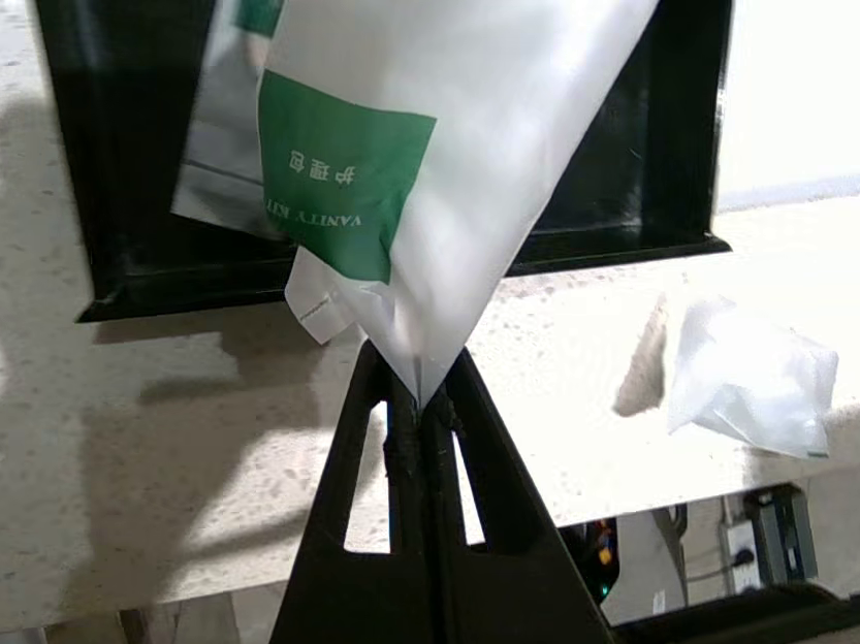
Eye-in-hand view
How much is the width of the white plastic packet at (756,373)? Roughly is fine. -> 6 centimeters
Between the white plastic packet at (756,373) and the green label at (343,148), how far is it? Roughly is fine. -> 24 centimeters
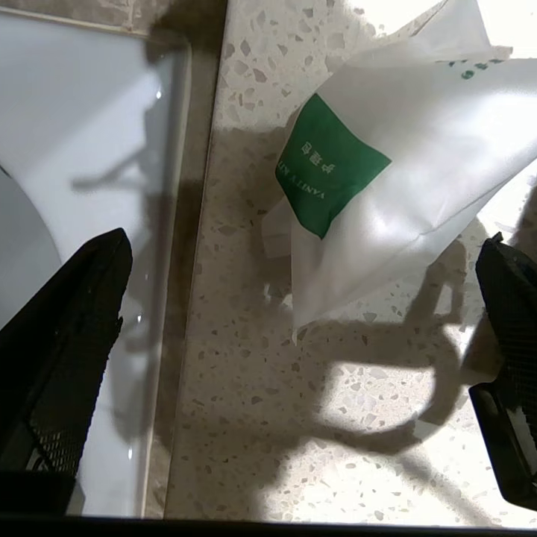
How much is the width of the green label? Roughly is fine. -> 2 centimeters
